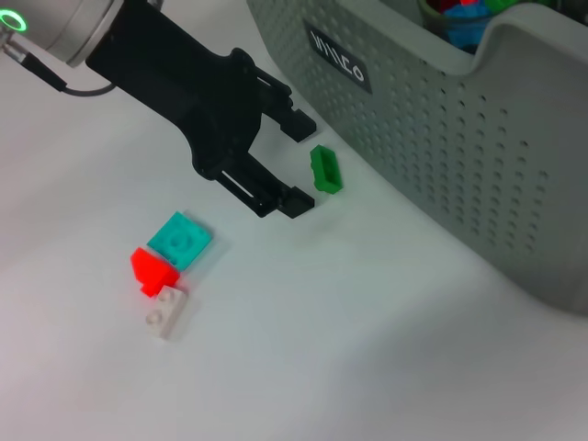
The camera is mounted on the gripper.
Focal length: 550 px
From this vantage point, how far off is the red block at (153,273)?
The depth is 367 millimeters.

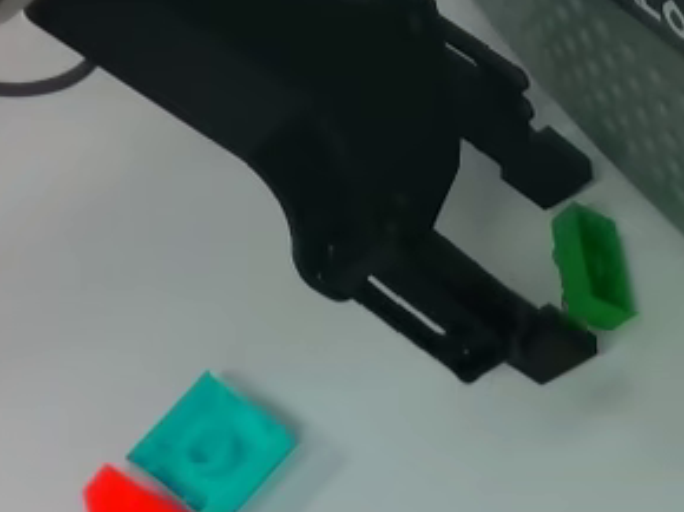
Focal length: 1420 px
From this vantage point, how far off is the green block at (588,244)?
The depth is 370 millimeters.

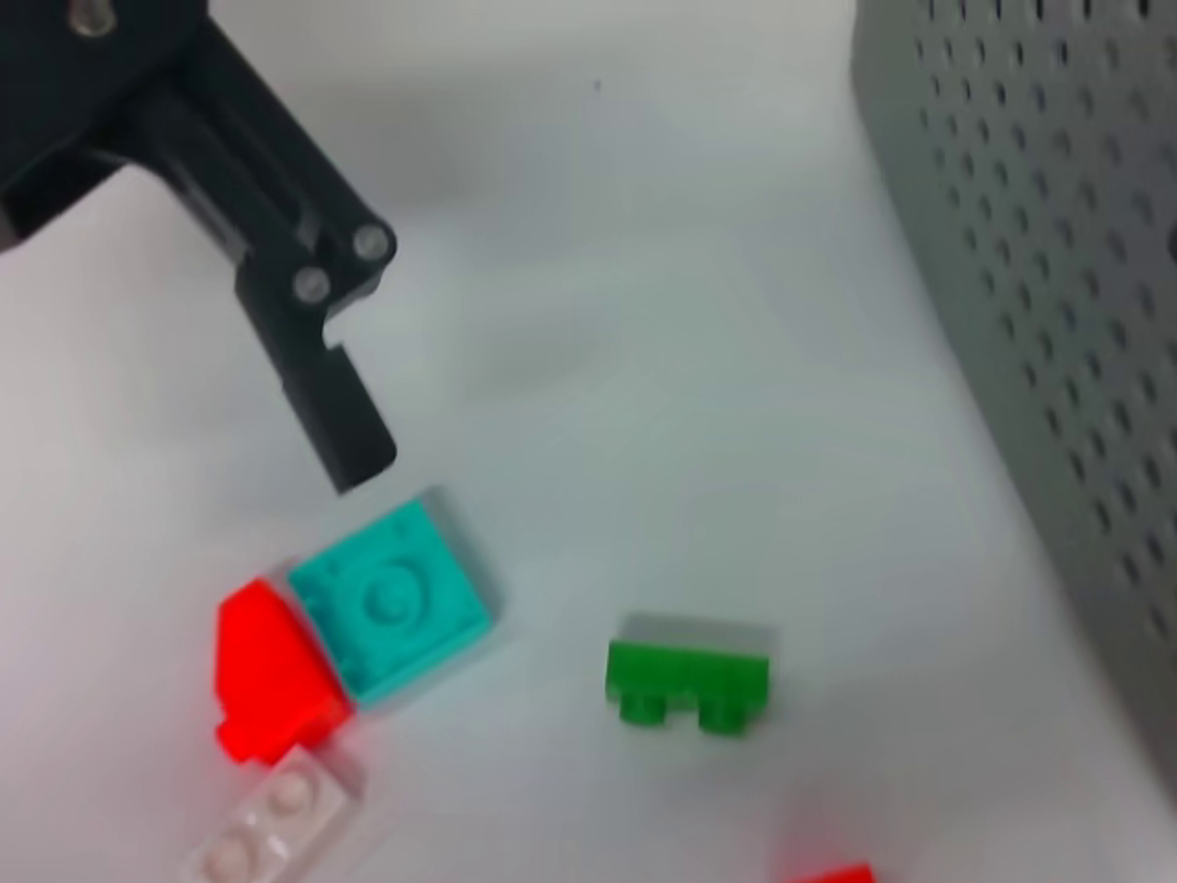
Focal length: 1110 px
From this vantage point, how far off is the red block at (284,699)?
The depth is 219 millimeters.

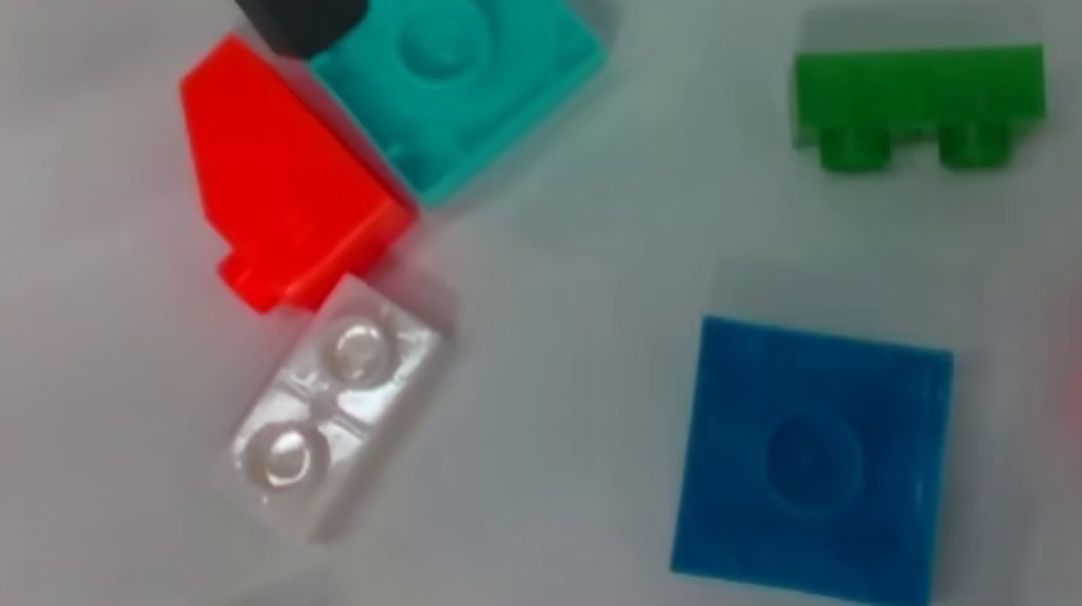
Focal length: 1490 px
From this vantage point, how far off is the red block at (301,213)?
The depth is 189 millimeters.

